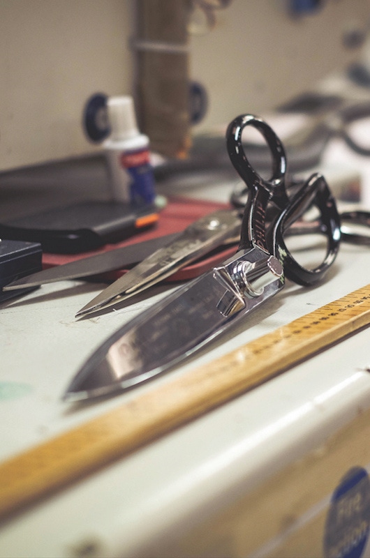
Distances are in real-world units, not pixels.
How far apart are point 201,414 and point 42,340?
121mm

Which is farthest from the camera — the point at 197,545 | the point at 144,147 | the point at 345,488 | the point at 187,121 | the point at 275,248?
the point at 187,121

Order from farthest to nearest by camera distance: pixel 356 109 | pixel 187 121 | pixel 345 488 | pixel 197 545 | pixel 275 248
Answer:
pixel 356 109
pixel 187 121
pixel 275 248
pixel 345 488
pixel 197 545

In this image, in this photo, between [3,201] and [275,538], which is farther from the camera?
[3,201]

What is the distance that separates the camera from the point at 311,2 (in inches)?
31.8

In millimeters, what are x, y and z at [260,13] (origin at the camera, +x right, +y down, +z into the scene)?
(100, -352, 769)

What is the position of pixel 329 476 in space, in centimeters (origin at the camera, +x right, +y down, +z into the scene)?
(7, 10, 30)

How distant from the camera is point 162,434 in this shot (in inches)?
10.4

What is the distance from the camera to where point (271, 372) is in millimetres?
307

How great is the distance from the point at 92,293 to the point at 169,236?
94 millimetres

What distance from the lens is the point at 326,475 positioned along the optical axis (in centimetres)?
29

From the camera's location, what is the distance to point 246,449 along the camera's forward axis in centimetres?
25

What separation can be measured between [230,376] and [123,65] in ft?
1.50

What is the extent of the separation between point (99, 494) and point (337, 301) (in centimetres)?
22

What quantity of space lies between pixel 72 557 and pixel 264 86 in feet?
2.45

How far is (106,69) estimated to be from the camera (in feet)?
2.03

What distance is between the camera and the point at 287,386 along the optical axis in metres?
0.30

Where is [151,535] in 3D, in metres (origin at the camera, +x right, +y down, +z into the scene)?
(-0.01, 0.10, 0.22)

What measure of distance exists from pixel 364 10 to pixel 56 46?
2.00 feet

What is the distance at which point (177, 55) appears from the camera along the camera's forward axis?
66 cm

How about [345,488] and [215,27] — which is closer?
[345,488]

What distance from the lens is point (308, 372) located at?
0.31 m

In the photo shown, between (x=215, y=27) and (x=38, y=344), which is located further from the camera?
(x=215, y=27)
